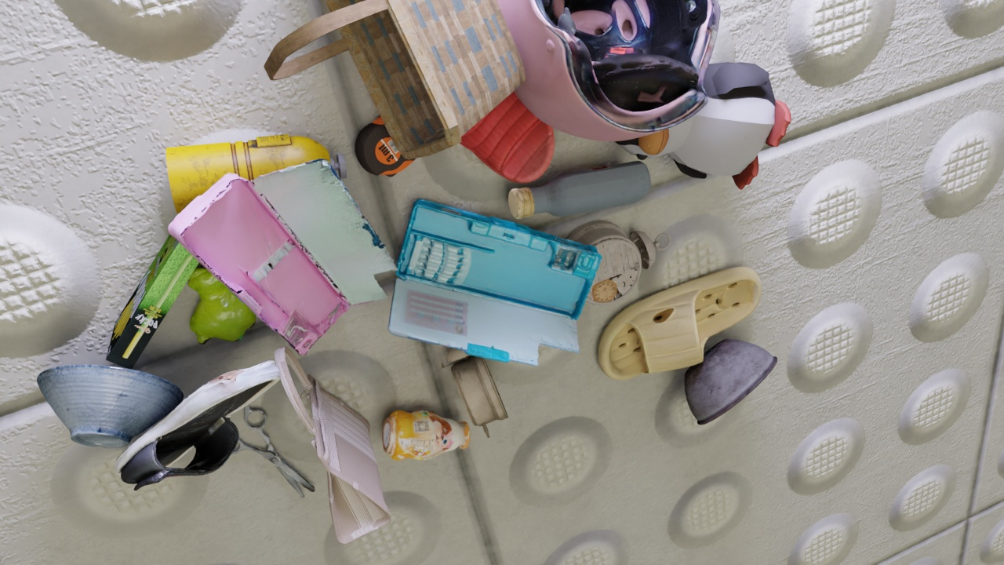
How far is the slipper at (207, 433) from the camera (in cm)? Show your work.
Edges: (134, 489), (278, 370)
Physical size across the line of sight ≈ 19.5 cm
Size in the image = √((278 - 134)² + (489 - 370)²) = 187 px
Focal length ≈ 720 px
Depth = focal length · physical size / size in the image = 720 · 19.5 / 187 = 75.1 cm
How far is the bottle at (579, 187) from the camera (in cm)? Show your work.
Edges: (508, 208), (650, 178)
Physical size across the line of sight ≈ 17.0 cm
Size in the image = √((650 - 508)² + (208 - 178)²) = 145 px
Depth = focal length · physical size / size in the image = 720 · 17.0 / 145 = 84.4 cm
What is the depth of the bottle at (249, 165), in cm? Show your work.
Edges: (172, 199), (324, 147)
Physical size across the line of sight ≈ 16.1 cm
Size in the image = √((324 - 172)² + (199 - 147)²) = 161 px
Depth = focal length · physical size / size in the image = 720 · 16.1 / 161 = 72.0 cm
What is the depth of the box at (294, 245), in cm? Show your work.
Edges: (223, 175), (332, 324)
Physical size across the line of sight ≈ 18.8 cm
Size in the image = √((332 - 223)² + (324 - 175)²) = 185 px
Depth = focal length · physical size / size in the image = 720 · 18.8 / 185 = 73.2 cm
